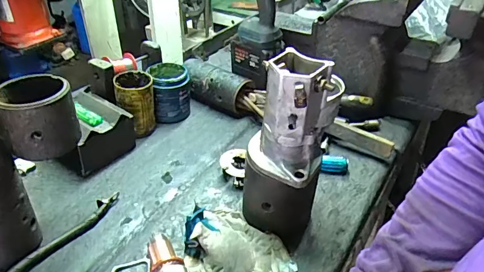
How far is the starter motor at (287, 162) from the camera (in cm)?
56.1
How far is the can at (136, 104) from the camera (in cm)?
78.4
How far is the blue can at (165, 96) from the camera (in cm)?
84.2
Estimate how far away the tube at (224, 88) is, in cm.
88.3
